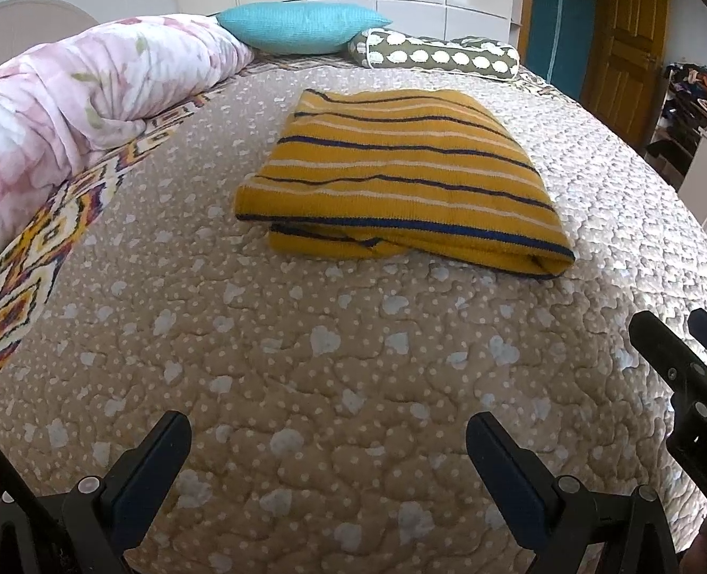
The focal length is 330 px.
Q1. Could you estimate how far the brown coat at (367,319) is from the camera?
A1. no brown coat in this image

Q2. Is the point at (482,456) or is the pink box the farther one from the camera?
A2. not in the image

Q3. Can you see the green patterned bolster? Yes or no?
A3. yes

